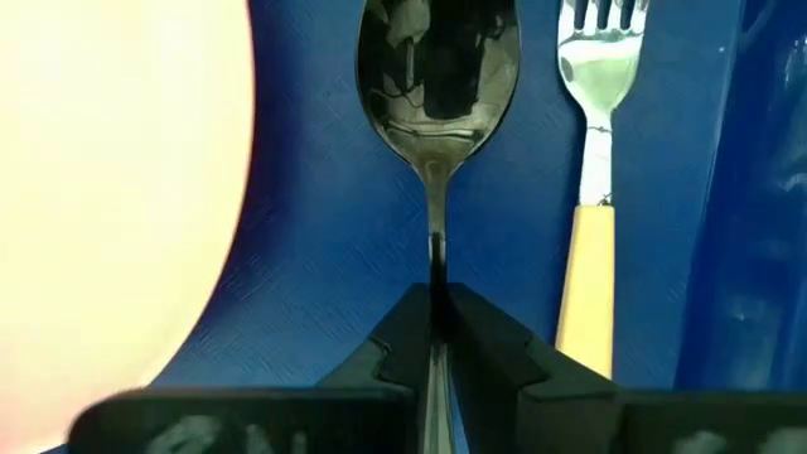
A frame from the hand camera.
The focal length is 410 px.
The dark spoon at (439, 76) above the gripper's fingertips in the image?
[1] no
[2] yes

2

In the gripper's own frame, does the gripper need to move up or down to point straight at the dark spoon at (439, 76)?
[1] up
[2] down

1

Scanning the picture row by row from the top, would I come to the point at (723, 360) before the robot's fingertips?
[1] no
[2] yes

1

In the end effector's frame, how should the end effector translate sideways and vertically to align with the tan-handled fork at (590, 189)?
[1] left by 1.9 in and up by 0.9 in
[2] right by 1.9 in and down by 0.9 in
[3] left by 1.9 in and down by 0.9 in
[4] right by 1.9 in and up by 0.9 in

4

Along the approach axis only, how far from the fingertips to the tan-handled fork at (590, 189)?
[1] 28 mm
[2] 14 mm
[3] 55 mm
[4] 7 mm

1

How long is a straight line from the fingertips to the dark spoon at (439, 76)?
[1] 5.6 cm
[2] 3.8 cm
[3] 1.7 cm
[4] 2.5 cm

1

